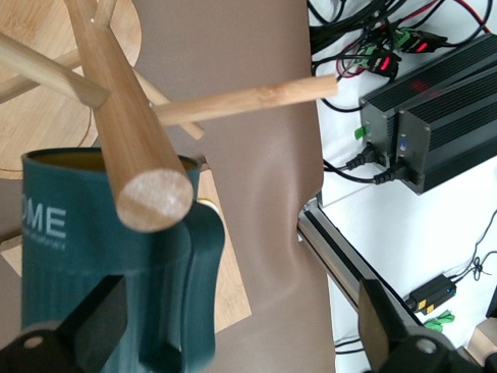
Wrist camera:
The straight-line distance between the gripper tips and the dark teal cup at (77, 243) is 3 inches.
